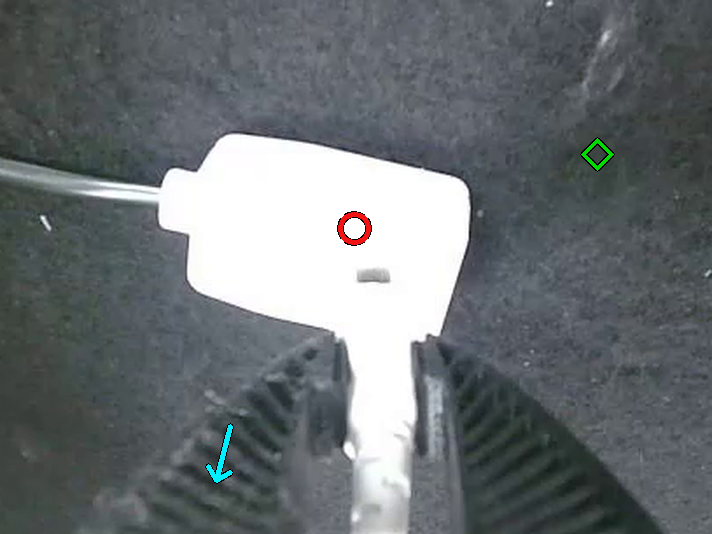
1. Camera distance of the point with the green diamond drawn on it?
14.3 cm
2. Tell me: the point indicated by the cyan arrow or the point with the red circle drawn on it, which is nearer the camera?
the point indicated by the cyan arrow
